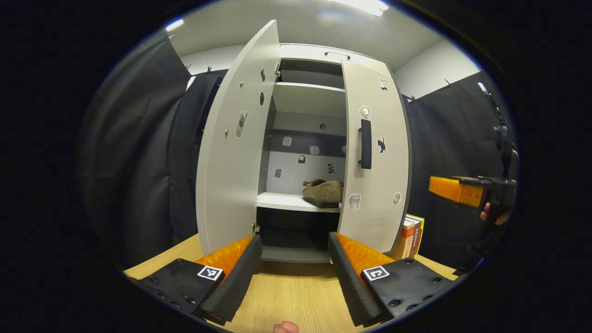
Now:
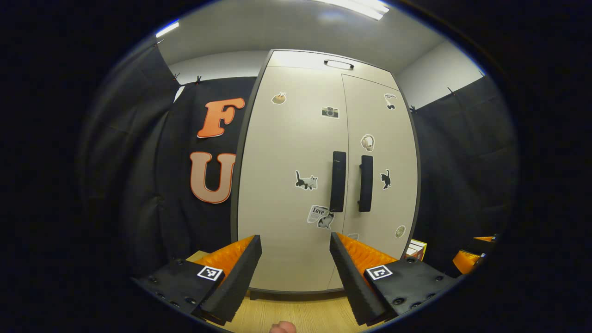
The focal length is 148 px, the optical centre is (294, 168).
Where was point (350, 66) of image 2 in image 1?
[347, 57]
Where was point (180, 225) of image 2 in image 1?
[189, 205]
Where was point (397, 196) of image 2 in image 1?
[392, 162]
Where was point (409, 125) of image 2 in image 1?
[399, 103]
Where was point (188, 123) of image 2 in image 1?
[199, 108]
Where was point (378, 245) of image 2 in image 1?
[377, 208]
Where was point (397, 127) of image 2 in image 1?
[389, 105]
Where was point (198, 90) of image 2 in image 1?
[209, 79]
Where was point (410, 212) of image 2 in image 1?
[406, 180]
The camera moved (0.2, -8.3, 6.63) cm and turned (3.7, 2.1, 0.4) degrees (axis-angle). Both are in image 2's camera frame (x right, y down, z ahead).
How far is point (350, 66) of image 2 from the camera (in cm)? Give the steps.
In image 1: (347, 57)
Lens distortion: too large to triangulate
Depth ~ 39.6 cm
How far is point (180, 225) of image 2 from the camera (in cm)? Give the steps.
In image 1: (189, 205)
Lens distortion: too large to triangulate
Depth ~ 70.1 cm
